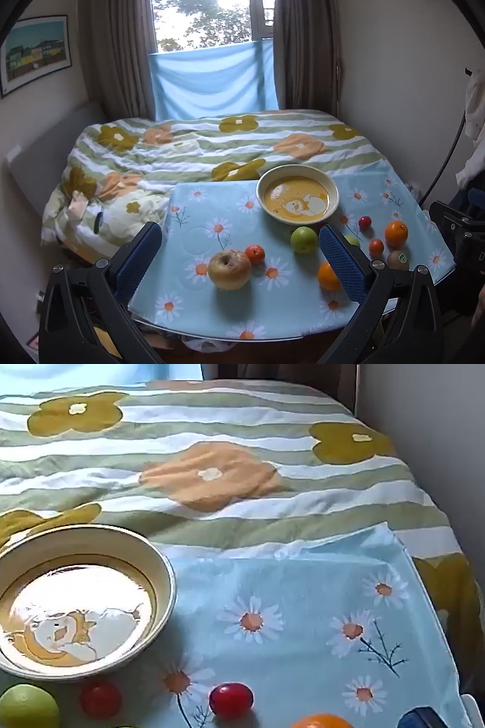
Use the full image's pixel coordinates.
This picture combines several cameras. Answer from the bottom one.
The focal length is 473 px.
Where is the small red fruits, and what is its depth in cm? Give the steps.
Pixel: (231, 700)
Endpoints: (208, 703), (254, 699)
Size in pixels = sqrt((254 - 208)^2 + (703 - 699)^2) = 46 px
Actual size: about 3.6 cm
Depth = focal length * actual size / size in pixels = 473 * 3.6 / 46 = 37.0 cm
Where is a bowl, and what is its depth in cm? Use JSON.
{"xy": [72, 616], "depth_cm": 44.3}
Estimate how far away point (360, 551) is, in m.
0.53
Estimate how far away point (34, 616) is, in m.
0.44
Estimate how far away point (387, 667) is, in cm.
40.2
